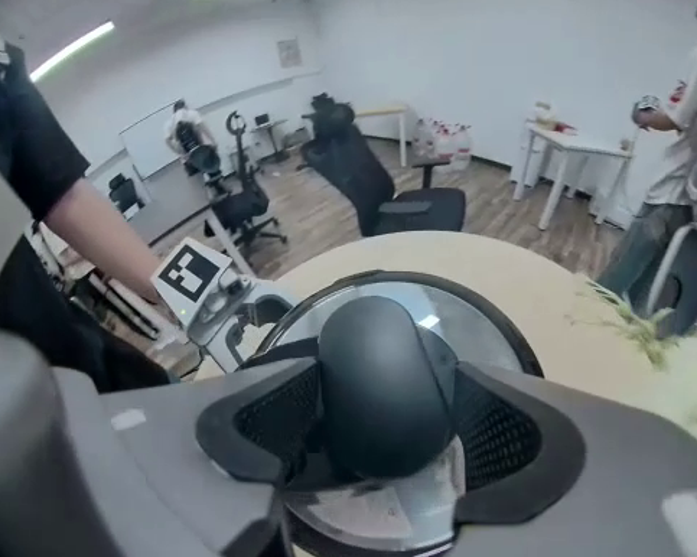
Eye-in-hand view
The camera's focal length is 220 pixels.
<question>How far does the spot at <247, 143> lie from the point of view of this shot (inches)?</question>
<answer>About 147.2 in.</answer>
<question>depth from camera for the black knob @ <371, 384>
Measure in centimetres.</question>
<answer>I'd estimate 8.5 cm.</answer>
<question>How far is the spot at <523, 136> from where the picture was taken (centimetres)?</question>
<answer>Looks like 152.6 cm.</answer>
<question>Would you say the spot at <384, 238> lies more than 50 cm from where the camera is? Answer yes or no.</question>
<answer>yes</answer>
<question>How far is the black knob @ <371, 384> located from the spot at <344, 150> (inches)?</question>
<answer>Approximately 50.6 in.</answer>
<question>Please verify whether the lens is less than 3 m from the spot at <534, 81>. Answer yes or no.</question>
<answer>yes</answer>
